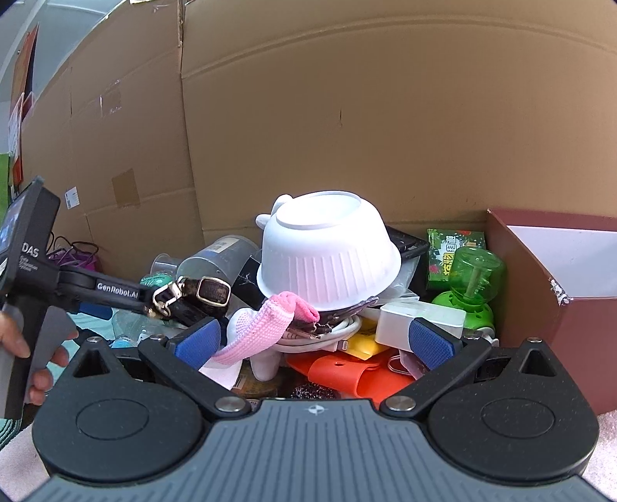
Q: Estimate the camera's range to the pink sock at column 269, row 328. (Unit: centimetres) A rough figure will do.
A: About 15 centimetres.
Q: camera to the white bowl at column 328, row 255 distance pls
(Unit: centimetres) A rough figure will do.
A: About 19 centimetres.
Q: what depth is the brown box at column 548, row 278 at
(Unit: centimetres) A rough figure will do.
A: About 12 centimetres.
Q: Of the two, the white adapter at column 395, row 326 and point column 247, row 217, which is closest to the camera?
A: The white adapter at column 395, row 326.
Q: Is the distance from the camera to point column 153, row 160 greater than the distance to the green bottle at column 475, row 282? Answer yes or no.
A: Yes.
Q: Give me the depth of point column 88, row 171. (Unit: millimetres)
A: About 449 millimetres.
